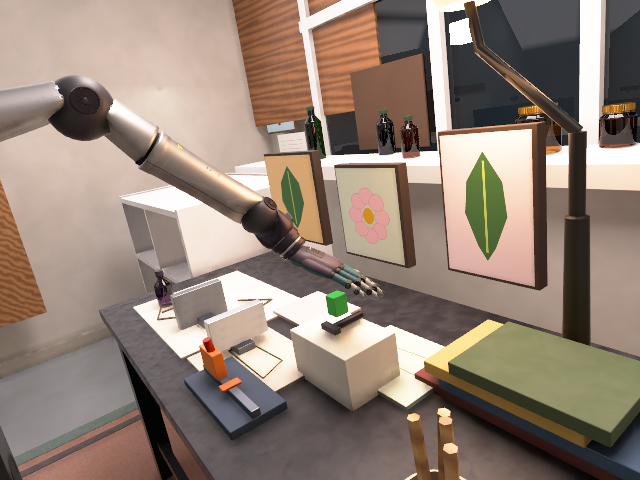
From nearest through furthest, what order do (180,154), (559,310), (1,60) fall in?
(180,154)
(559,310)
(1,60)

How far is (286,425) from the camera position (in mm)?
858

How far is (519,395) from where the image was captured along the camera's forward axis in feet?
2.270

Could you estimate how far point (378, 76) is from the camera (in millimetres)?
2505

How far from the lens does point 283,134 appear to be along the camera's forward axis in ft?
11.503

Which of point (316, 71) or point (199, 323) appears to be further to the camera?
point (316, 71)

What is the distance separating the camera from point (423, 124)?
234.3cm

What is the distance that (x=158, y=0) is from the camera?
3.244 metres

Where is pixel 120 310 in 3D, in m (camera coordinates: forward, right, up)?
(1.615, -0.744, -0.263)

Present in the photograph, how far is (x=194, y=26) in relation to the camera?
3422mm

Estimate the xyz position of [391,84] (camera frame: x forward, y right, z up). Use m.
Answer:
(2.444, 0.404, 0.878)

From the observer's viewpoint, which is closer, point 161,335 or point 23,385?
point 161,335

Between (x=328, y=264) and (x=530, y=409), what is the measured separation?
418 millimetres

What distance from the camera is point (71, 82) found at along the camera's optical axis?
0.641m

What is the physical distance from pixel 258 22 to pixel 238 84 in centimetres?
54.8

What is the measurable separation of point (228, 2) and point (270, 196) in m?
2.373

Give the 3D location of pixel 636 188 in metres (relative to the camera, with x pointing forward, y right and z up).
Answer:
(1.103, 0.807, 0.131)

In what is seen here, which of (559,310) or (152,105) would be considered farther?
(152,105)

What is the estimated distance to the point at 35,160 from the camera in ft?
9.604

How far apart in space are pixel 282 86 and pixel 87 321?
2307 mm

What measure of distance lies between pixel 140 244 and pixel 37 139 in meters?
1.056

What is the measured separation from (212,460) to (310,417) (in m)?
0.199

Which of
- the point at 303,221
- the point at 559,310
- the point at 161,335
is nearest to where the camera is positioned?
the point at 161,335
